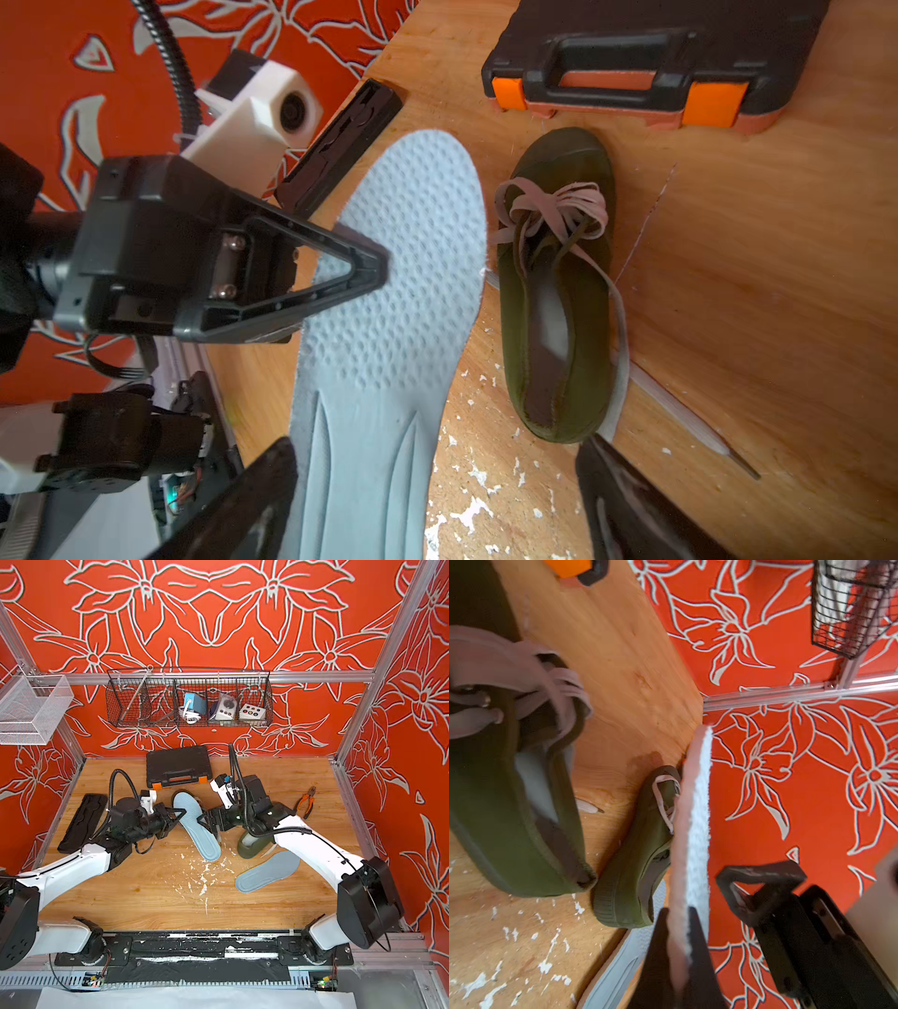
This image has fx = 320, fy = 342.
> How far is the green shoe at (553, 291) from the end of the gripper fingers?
6.7 inches.
